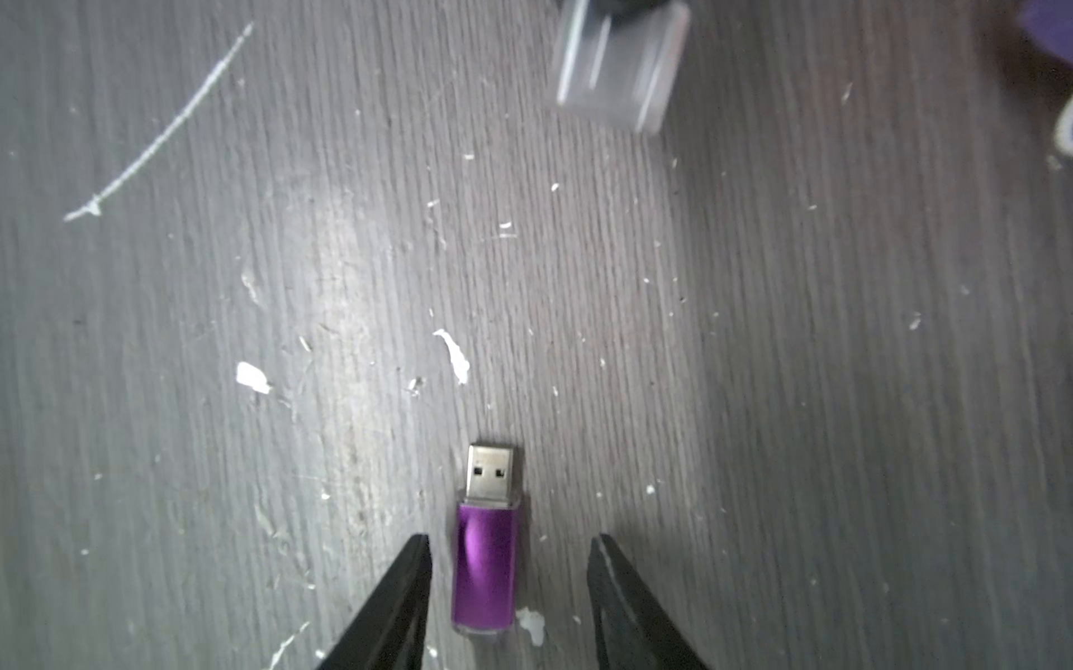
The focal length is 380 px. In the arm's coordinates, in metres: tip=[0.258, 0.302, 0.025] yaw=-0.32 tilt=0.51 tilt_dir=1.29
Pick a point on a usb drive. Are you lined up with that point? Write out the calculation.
Usb drive: at (484, 568)
Spot straight below the gripper: (520, 540)
Offset right in the image ≈ -0.009 m
Offset up in the image ≈ -0.006 m
Image right, in the arm's axes = (cos(yaw), sin(yaw)) = (cos(-0.32), sin(-0.32)) = (0.949, -0.315)
Image up, in the arm's axes = (-sin(yaw), cos(yaw)) = (0.315, 0.949)
Move = offset right * image right + offset up * image up = -0.009 * (0.949, -0.315) + (-0.006) * (0.315, 0.949) = (-0.010, -0.003) m
Goal = tip + move = (0.258, 0.302) + (-0.010, -0.003) = (0.248, 0.299) m
Length of the move = sqrt((-0.010)^2 + (-0.003)^2) = 0.010 m
Lined up (within 0.02 m)? 0.010 < 0.02, so yes
